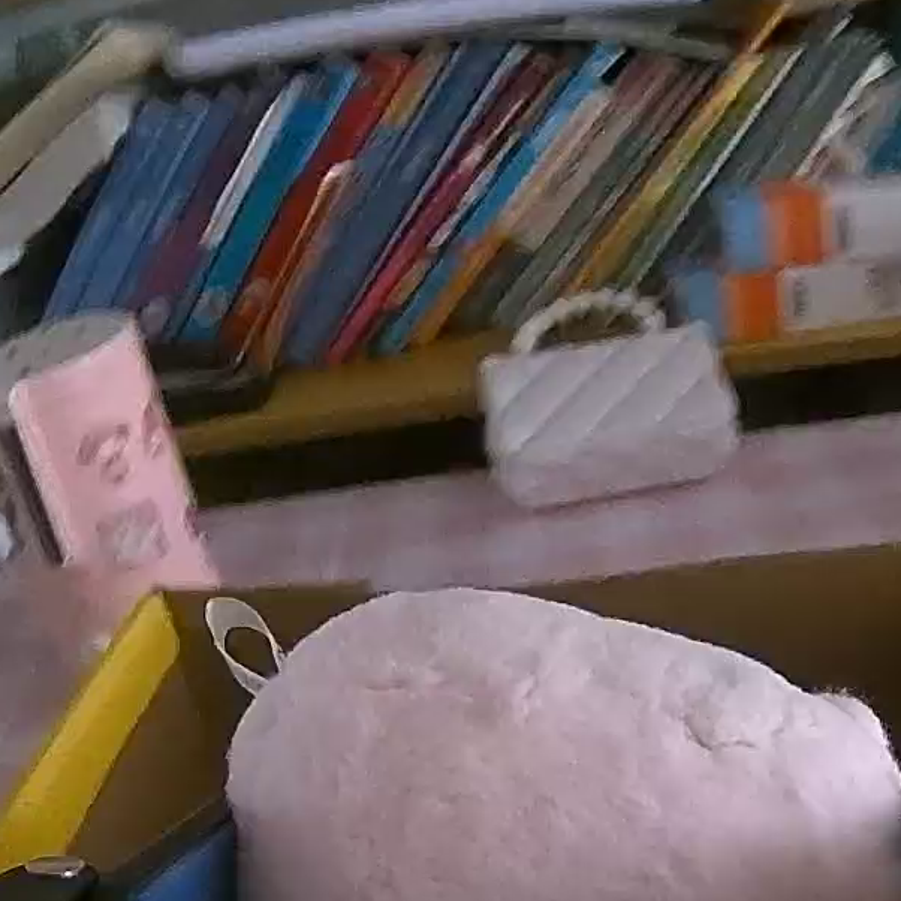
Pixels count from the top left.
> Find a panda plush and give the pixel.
There isn't a panda plush in this view.
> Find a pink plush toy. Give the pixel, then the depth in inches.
column 556, row 835, 4 inches
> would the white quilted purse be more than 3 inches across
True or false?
True.
